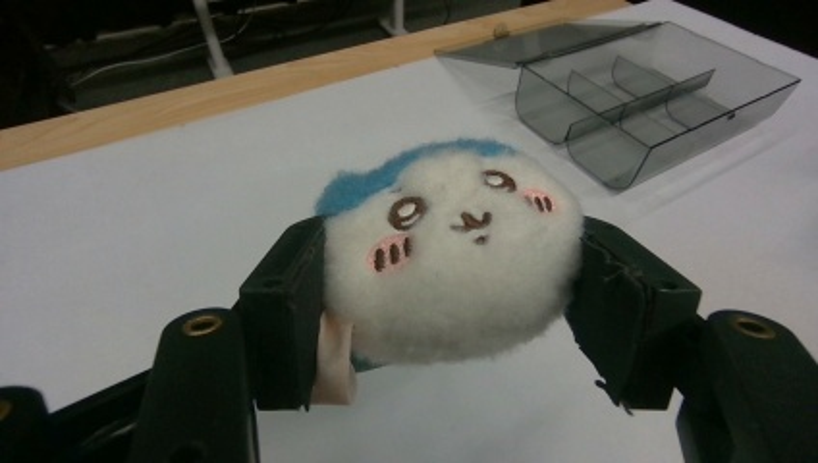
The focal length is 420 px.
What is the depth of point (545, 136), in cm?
33.0
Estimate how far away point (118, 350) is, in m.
0.21
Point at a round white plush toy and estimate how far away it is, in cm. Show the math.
Position in the image: (452, 224)
Opposite edges: (326, 262), (579, 238)
Size in pixels = sqrt((579 - 326)^2 + (262 - 238)^2) = 254 px
Real size: about 4.8 cm
Depth = focal length * real size / size in pixels = 420 * 4.8 / 254 = 7.9 cm
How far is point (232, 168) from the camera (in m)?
0.30
